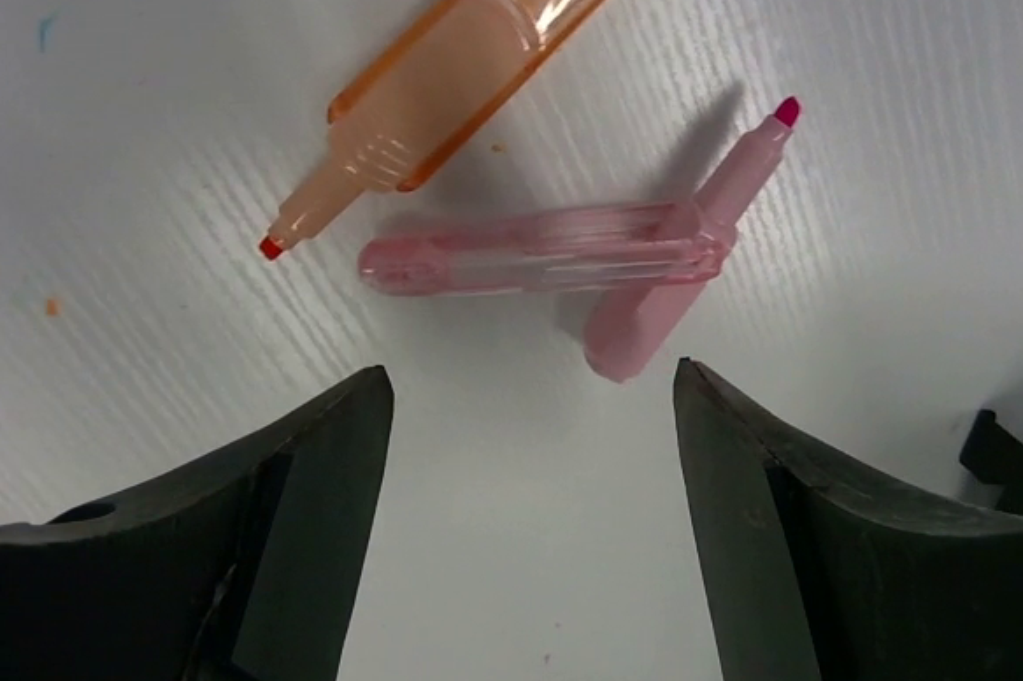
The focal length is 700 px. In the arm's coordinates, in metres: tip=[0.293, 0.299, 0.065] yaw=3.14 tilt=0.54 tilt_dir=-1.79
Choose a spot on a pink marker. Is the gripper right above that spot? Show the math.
Pink marker: pixel (632, 322)
Where the gripper would land: (519, 312)
Gap right in the image ≈ 0.027 m
Gap up in the image ≈ 0.003 m
Image right, in the arm's axes = (cos(yaw), sin(yaw)) = (cos(3.14), sin(3.14)) = (-1.000, 0.002)
Image up, in the arm's axes = (-sin(yaw), cos(yaw)) = (-0.002, -1.000)
Move = gap right × image right + gap up × image up = 0.027 × (-1.000, 0.002) + 0.003 × (-0.002, -1.000) = (-0.027, -0.003) m
Goal = tip + move = (0.293, 0.299) + (-0.027, -0.003) = (0.266, 0.296) m
Distance to move = √((-0.027)² + (-0.003)²) = 0.027 m
Lined up (within 0.02 m)? 0.027 ≥ 0.02, so no
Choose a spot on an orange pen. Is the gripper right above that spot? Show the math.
Orange pen: pixel (406, 114)
Where the gripper would land: (519, 312)
Gap right in the image ≈ -0.023 m
Gap up in the image ≈ 0.053 m
Image right, in the arm's axes = (cos(yaw), sin(yaw)) = (cos(3.14), sin(3.14)) = (-1.000, 0.002)
Image up, in the arm's axes = (-sin(yaw), cos(yaw)) = (-0.002, -1.000)
Move = gap right × image right + gap up × image up = -0.023 × (-1.000, 0.002) + 0.053 × (-0.002, -1.000) = (0.023, -0.053) m
Goal = tip + move = (0.293, 0.299) + (0.023, -0.053) = (0.316, 0.246) m
Distance to move = √(0.023² + (-0.053)²) = 0.058 m
Lined up (within 0.02 m)? 0.058 ≥ 0.02, so no
